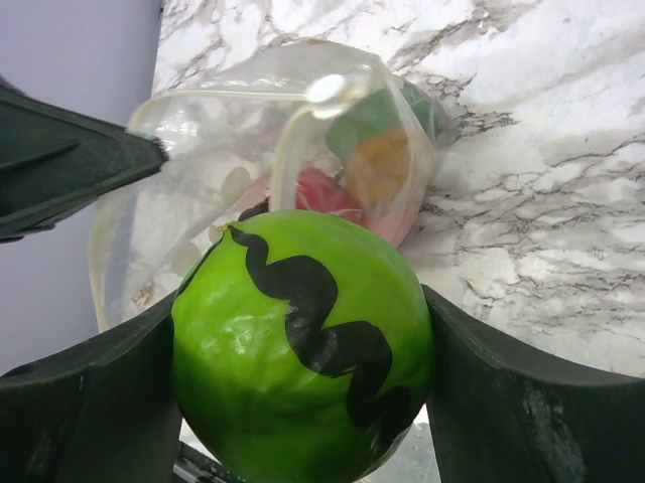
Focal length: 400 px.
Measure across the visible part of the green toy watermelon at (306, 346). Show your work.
Actual size ≈ 6.6 cm
Edge pixels: (174, 346), (432, 346)
Apparent size = 432 − 174 = 258 px
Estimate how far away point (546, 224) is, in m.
0.291
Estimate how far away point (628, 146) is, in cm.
26.7
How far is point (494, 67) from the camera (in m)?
0.325
